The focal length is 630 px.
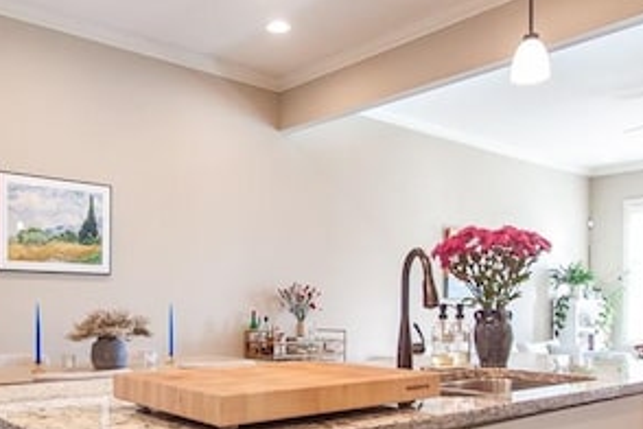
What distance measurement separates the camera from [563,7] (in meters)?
3.59

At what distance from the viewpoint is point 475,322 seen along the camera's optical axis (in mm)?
2041

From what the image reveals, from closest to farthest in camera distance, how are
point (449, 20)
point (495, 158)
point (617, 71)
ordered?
point (449, 20), point (617, 71), point (495, 158)

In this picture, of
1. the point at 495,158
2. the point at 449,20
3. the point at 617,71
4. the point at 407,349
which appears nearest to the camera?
the point at 407,349

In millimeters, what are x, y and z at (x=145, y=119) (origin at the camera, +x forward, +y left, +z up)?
(4325, 1196, 615)

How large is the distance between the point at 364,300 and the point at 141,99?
2.58 meters

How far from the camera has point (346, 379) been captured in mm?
1168

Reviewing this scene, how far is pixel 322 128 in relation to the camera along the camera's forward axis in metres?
5.50

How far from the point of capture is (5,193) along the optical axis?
11.8ft

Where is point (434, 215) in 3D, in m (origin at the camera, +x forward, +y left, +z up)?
(6.44, -1.09, -0.05)

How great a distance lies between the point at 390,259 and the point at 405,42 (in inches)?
85.4

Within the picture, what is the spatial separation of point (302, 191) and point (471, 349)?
3308 millimetres

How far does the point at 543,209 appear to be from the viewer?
315 inches

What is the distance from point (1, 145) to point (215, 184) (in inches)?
59.0

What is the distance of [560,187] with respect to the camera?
27.5ft

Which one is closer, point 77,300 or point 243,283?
point 77,300

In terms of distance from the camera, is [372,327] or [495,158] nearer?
[372,327]

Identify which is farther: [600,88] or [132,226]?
[600,88]

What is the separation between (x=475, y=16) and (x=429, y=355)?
2.61 meters

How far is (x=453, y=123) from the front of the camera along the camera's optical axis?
642 centimetres

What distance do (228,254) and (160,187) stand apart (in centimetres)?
72

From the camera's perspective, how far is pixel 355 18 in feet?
13.7

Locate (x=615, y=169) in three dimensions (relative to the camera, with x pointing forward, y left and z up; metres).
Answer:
(8.60, -3.71, 0.50)
